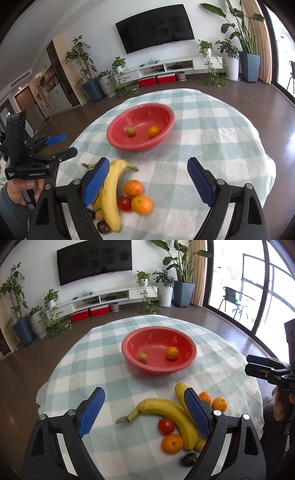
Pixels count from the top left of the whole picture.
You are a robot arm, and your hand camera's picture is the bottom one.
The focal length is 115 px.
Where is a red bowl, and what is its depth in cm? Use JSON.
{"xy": [158, 350], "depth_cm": 35.8}
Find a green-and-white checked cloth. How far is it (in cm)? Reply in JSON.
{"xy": [103, 354], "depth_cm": 34.9}
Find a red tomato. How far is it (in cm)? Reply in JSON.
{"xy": [166, 426], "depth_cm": 17.2}
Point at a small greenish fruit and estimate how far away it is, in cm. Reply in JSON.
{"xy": [142, 357], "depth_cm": 30.6}
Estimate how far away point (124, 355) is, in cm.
26.0
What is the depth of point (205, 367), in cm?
29.9
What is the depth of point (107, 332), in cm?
45.4
